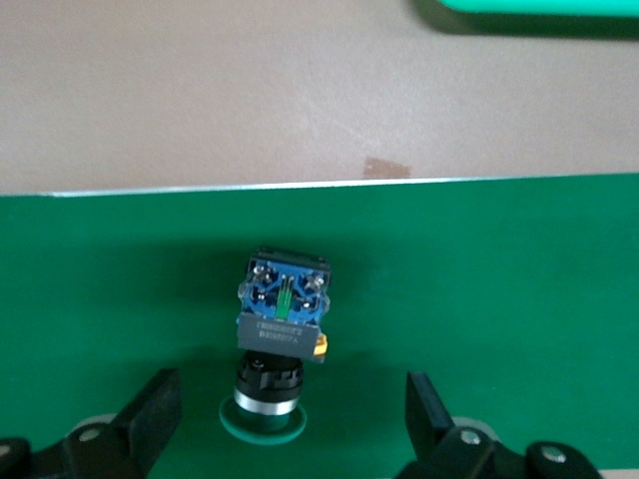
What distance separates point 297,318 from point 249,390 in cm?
3.4

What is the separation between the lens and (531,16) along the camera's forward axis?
0.757 ft

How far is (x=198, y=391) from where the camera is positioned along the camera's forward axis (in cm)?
18.5

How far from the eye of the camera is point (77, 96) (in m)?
0.234

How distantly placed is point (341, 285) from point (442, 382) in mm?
69

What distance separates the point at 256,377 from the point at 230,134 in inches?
6.01

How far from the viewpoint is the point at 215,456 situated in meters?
0.190

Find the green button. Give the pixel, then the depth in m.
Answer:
(282, 323), 0.147 m

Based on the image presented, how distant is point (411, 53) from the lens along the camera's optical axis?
0.765 ft

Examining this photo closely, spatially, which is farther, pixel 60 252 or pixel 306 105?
pixel 306 105

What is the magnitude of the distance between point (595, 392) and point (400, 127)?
0.176 metres

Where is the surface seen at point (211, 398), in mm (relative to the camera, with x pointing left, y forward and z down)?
(54, 186, 76)

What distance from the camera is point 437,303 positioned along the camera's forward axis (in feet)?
0.594

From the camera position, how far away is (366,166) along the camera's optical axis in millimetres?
242

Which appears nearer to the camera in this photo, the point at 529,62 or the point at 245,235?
the point at 245,235

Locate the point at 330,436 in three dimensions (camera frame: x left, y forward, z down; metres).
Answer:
(-0.004, 0.190, 0.097)

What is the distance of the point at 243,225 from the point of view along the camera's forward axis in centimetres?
17.4
